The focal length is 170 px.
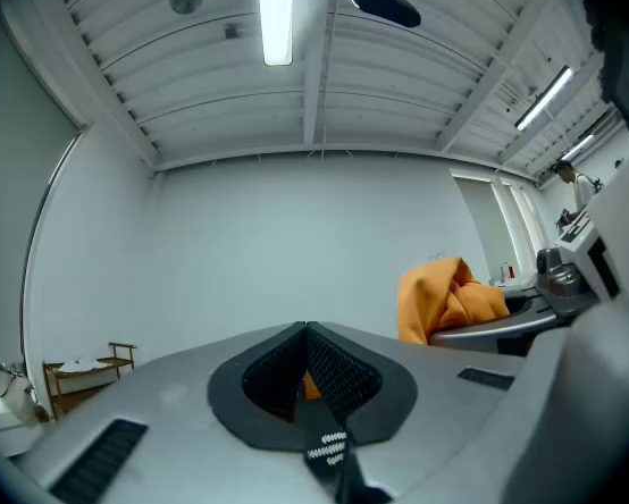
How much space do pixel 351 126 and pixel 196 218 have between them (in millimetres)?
1963

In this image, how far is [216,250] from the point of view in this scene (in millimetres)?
1441

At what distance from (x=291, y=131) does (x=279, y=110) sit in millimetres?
281

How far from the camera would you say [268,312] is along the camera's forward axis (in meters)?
1.361

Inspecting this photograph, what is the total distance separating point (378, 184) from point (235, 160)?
1.691m

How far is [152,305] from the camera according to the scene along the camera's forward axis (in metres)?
1.214

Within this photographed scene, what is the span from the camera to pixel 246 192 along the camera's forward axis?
1.628 meters

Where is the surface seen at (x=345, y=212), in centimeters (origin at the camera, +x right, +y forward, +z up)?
(31.6, 168.0, 39.0)

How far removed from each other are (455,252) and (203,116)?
3094 millimetres

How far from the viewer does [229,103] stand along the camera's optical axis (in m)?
1.168

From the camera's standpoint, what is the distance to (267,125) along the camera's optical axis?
1.497 metres

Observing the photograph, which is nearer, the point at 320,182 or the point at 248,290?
the point at 248,290

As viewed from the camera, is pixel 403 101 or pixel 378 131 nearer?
pixel 403 101

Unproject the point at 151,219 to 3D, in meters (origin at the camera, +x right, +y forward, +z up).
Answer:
(-1.786, 1.398, 0.331)

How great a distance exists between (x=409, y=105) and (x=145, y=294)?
3.370 metres

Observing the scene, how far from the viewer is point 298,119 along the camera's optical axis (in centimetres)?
149.5

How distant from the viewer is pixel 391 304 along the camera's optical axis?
1.494m

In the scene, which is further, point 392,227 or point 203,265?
point 392,227

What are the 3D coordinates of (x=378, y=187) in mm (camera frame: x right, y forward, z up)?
(732, 1806, 713)

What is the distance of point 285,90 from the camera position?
45.62 inches

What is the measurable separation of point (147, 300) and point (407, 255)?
261.1 cm
